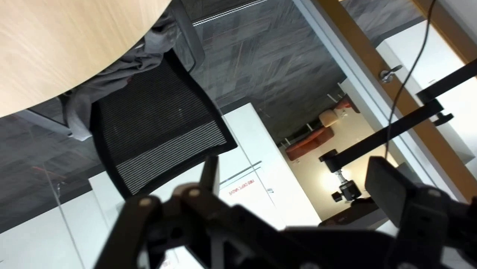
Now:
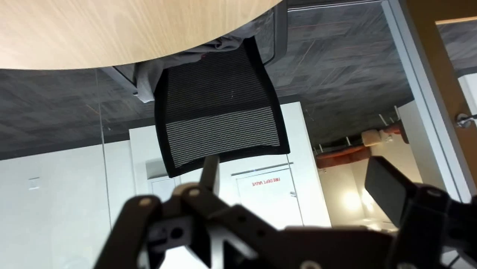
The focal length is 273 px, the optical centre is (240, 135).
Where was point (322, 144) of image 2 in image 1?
[287, 137]
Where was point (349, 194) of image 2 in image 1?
[325, 175]
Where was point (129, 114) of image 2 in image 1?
[84, 163]
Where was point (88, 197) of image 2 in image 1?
[64, 263]
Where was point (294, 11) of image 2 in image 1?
[213, 20]
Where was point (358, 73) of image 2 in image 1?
[294, 62]
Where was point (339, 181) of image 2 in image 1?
[313, 166]
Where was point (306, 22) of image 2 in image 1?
[228, 27]
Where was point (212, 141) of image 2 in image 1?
[162, 158]
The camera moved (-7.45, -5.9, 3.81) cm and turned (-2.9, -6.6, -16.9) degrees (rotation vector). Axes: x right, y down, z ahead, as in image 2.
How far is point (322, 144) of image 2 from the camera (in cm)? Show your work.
In image 1: (287, 137)
Lens distortion: small
Corrected for the turn = (287, 137) rotated by (2.9, 6.6, 16.9) degrees = (319, 142)
Shift in x = 319 − 322 = -3 px, too small to triangulate
Estimated depth ≈ 648.3 cm
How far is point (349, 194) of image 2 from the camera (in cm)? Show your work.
In image 1: (325, 175)
Lens distortion: small
Corrected for the turn = (325, 175) rotated by (2.9, 6.6, 16.9) degrees = (345, 191)
Shift in x = 345 − 349 = -4 px, too small to triangulate
Estimated depth ≈ 536.3 cm
